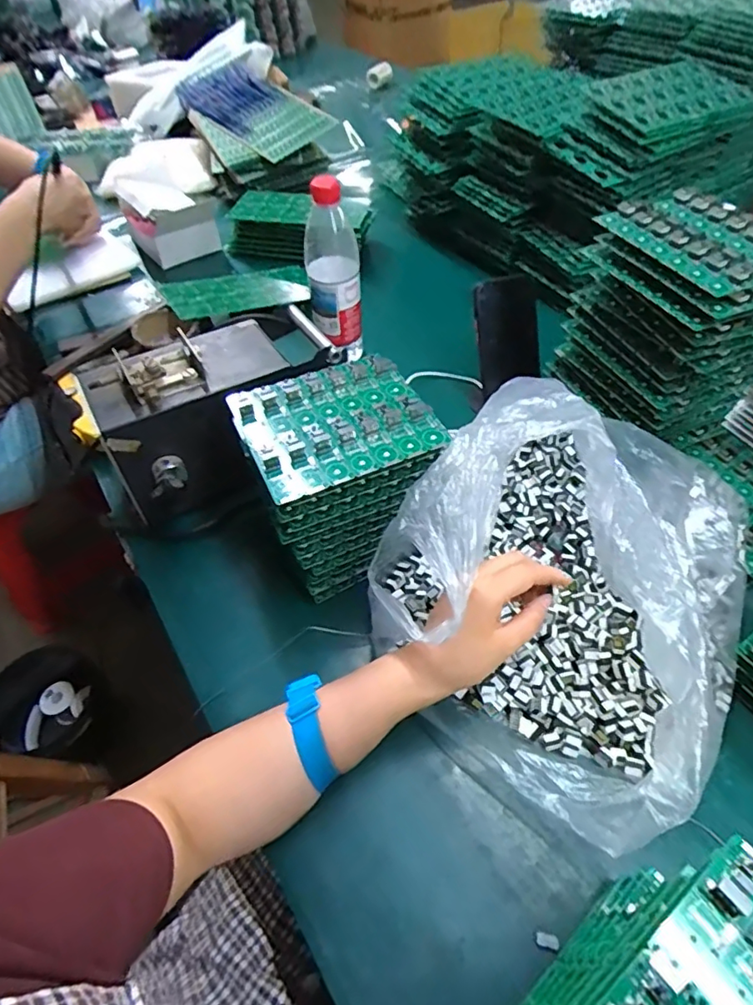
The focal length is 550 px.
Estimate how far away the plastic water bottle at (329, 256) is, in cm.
68.2
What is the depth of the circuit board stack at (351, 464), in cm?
51.7
